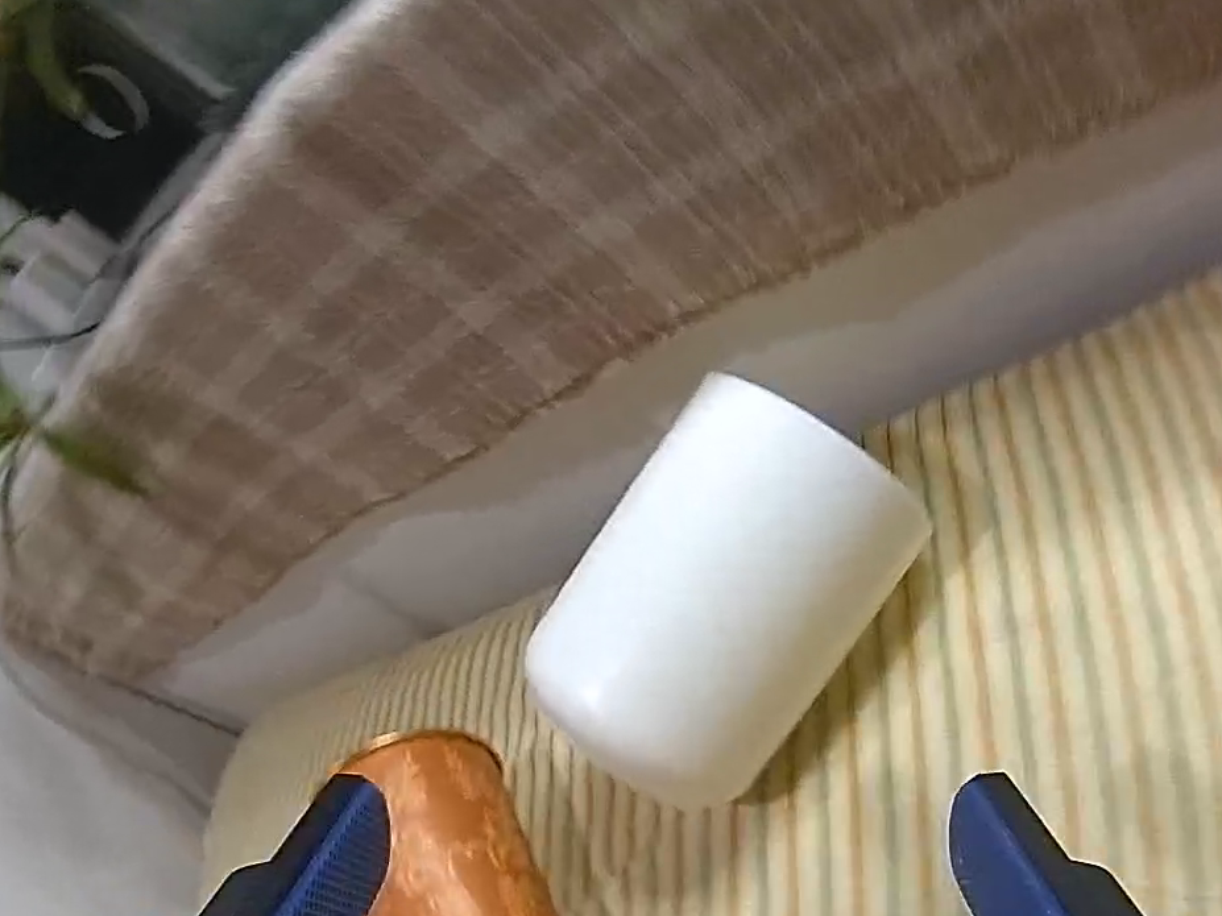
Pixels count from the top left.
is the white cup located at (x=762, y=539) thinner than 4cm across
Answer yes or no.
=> no
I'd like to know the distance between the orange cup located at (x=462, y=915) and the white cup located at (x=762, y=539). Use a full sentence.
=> The white cup located at (x=762, y=539) lies at a distance from the orange cup located at (x=462, y=915) of about 12.8cm.
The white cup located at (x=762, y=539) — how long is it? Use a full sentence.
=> Along its longest axis, the white cup located at (x=762, y=539) measures 9.5cm.
